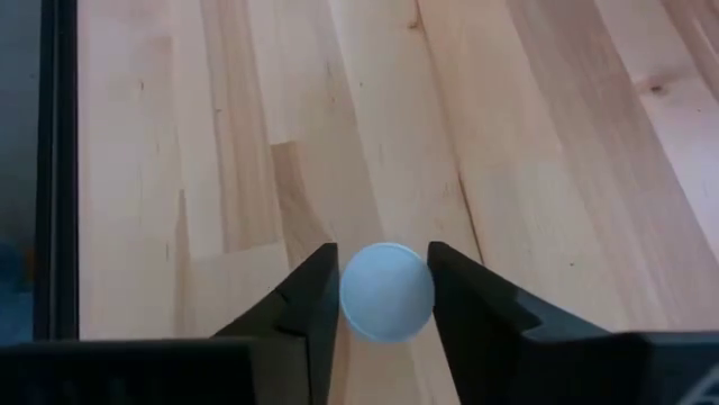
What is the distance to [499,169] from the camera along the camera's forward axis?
17.0 centimetres

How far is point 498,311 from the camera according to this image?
6.9cm

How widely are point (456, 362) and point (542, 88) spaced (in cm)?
14.5

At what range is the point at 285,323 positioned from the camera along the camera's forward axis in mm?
62

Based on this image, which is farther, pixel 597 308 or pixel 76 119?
pixel 76 119

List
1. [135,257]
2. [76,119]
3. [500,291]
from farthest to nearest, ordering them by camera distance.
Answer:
[76,119] > [135,257] > [500,291]

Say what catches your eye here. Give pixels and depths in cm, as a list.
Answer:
- white-capped bottle (385, 291): 10.2 cm

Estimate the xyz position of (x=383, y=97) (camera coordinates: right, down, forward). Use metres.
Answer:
(0.013, -0.052, 0.183)

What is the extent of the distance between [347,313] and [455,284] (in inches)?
1.24

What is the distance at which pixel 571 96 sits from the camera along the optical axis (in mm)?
175

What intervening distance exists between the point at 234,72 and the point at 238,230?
0.085 meters

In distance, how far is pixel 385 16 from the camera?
0.638 feet

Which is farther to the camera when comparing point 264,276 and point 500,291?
point 264,276

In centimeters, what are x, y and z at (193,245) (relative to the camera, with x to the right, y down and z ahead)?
(-7.7, 2.1, 17.2)

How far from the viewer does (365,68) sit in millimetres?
188

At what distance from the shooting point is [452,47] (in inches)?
7.36

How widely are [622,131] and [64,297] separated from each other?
0.271m

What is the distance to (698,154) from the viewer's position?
0.163m
